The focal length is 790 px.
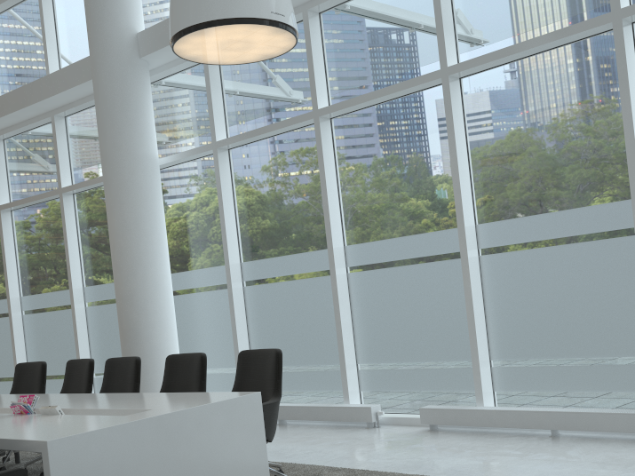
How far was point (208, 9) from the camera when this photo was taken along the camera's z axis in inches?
203

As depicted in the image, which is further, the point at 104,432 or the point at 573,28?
the point at 573,28

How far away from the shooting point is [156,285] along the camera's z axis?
915 cm

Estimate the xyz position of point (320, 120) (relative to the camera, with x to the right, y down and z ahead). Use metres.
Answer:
(0.03, -1.19, 8.09)

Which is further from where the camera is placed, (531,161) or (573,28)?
(531,161)

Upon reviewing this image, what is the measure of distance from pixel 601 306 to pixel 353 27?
3711mm

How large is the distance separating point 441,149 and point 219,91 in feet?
10.4

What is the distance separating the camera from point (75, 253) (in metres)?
11.2

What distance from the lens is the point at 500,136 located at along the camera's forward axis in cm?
683

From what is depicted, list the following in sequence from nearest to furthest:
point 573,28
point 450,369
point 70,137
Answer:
point 573,28
point 450,369
point 70,137

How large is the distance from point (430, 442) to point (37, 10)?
28.8ft

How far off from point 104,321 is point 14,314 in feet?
6.62

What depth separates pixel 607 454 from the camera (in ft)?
17.5

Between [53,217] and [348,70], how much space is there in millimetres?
5632

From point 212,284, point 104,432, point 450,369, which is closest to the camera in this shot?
point 104,432

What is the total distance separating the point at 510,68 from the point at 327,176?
2178 mm

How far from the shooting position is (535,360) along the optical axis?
21.7 feet

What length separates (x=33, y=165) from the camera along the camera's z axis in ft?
39.0

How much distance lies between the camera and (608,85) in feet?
20.1

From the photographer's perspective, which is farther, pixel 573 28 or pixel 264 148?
pixel 264 148

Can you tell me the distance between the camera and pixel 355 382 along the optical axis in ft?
26.2

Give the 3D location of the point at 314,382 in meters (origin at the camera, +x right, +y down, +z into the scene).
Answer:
(-0.03, 1.56, 8.41)

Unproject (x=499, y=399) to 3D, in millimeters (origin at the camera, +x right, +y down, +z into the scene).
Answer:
(1619, 1431, 6863)
